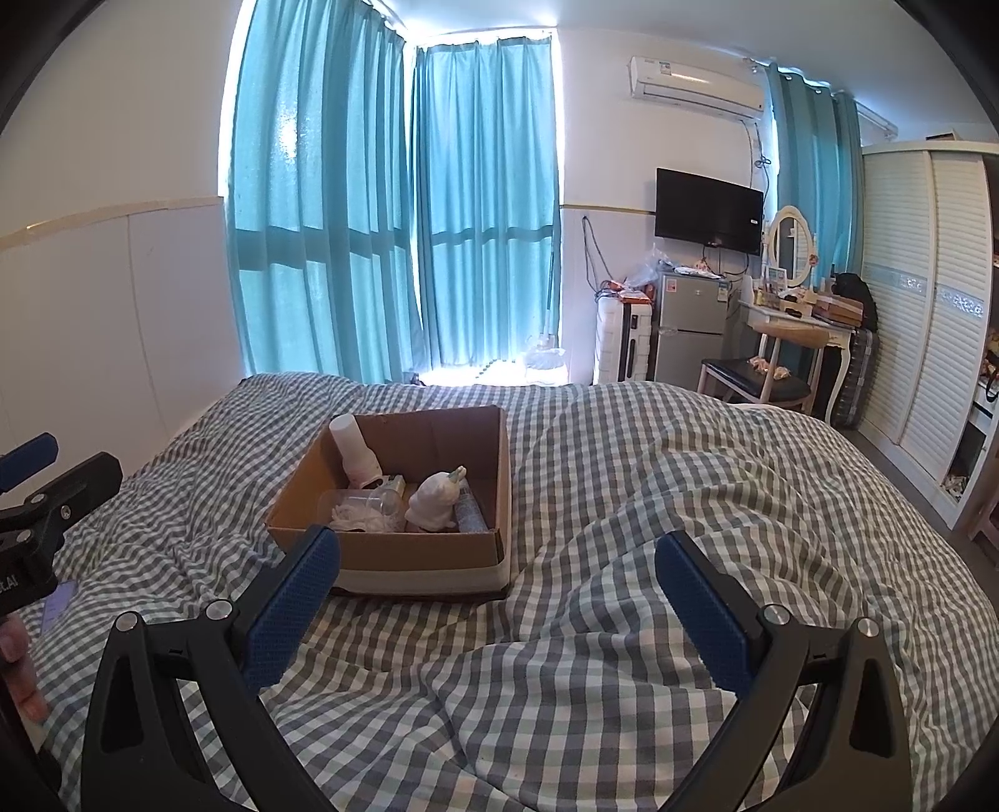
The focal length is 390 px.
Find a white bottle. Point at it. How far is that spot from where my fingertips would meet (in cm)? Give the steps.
Where the fingertips would meet: at (502, 526), depth ≈ 12.9 cm
White bottle: at (431, 506), depth ≈ 38.3 cm
Forward = object depth - fingertip depth = 38.3 - 12.9 = 25.4 cm
Right of the fingertips ≈ -7.0 cm
Down from the fingertips ≈ 5.1 cm
Straight-line distance = √(forward² + right² + down²) = √(25.4² + (-7.0)² + 5.1²) = 26.8 cm
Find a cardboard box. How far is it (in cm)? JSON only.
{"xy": [411, 443], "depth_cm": 46.8}
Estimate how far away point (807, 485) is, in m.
0.41
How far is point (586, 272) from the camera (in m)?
2.21
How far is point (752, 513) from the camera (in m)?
0.29
